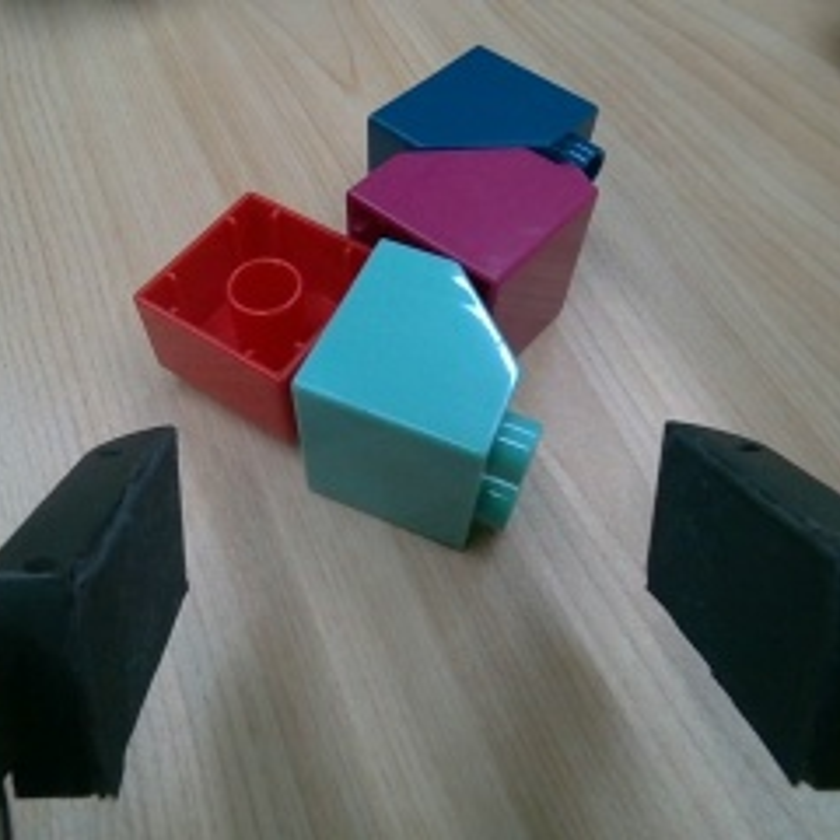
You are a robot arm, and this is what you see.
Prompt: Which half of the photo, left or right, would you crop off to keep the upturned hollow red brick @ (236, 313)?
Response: Right

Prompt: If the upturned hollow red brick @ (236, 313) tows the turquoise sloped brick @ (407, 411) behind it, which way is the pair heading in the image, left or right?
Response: Left

